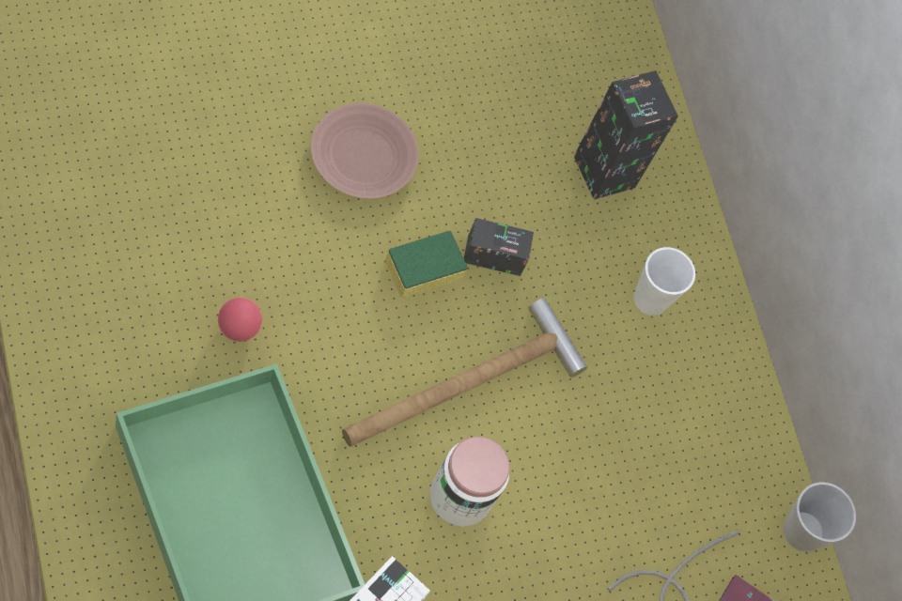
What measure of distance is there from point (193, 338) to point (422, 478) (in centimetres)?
34.6

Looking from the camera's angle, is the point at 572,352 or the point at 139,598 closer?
the point at 139,598

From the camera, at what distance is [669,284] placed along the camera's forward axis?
2.56 m

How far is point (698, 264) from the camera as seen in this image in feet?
8.57

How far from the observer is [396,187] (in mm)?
2549

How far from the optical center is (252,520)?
233.2 centimetres

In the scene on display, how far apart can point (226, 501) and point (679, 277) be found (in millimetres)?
681

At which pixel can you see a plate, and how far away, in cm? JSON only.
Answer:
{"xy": [365, 150], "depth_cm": 258.0}

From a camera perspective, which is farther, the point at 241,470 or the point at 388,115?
the point at 388,115

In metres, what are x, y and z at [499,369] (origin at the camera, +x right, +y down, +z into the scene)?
(0.063, 0.090, 2.461)

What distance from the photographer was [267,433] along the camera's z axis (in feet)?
7.82

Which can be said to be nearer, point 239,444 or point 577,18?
point 239,444

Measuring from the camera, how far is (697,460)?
2.49 m

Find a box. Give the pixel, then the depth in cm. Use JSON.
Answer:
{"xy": [498, 247], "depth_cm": 250.0}

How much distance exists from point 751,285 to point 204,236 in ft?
3.03

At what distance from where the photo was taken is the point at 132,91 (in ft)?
8.38

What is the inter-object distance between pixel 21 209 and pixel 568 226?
0.74 m

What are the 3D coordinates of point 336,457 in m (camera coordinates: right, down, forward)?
(-0.145, 0.200, 2.391)

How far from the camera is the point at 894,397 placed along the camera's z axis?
8.394ft
